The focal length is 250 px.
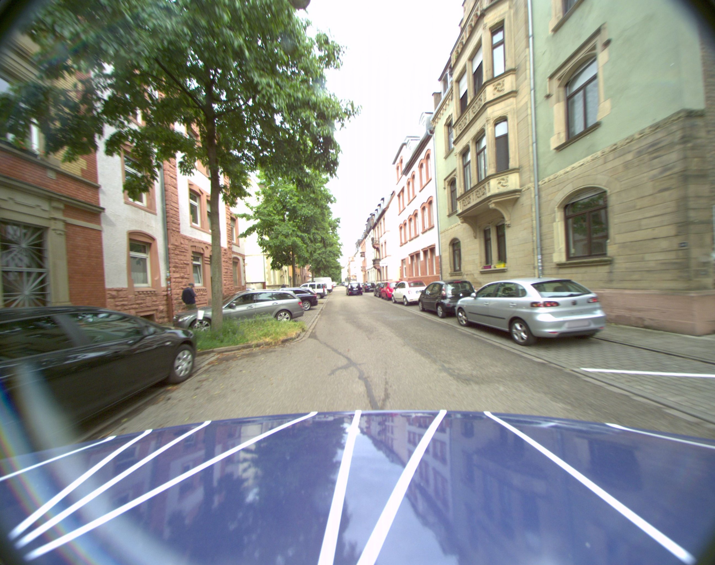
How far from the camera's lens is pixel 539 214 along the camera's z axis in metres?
8.64

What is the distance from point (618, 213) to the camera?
20.7 ft

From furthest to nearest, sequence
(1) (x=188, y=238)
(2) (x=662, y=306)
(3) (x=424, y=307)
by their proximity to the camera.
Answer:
(1) (x=188, y=238) > (3) (x=424, y=307) > (2) (x=662, y=306)

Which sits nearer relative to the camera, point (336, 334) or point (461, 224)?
point (336, 334)

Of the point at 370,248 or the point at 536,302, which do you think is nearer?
the point at 536,302

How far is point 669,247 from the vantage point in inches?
211

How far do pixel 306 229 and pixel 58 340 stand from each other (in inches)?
864

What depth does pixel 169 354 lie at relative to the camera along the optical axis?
163 inches

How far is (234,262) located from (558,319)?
20.3 m

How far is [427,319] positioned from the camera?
10400mm

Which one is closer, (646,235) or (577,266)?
(646,235)

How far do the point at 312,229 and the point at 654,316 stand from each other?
18.9 meters

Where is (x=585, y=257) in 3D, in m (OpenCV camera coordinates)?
(7.64, -0.92, 8.46)

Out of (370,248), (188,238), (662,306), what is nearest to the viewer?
(662,306)

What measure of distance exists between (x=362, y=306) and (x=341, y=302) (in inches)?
193

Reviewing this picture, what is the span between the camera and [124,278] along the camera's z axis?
368 inches

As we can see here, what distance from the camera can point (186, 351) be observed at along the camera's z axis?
4.56 m

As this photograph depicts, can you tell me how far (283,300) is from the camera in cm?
1129

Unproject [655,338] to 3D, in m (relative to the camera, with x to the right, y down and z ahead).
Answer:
(6.47, 1.17, 5.47)

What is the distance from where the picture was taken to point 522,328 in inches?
210

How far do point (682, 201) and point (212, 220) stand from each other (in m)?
10.9

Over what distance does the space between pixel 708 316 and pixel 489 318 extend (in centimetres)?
390

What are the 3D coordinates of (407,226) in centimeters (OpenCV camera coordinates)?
(480, -574, 2469)
